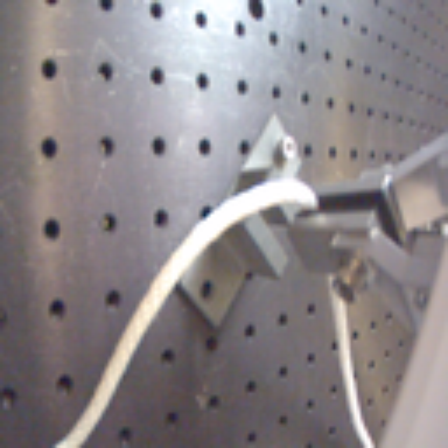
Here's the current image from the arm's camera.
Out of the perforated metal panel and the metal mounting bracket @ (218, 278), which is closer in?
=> The perforated metal panel
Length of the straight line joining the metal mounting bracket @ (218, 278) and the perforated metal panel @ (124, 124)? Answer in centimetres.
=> 6.8 cm
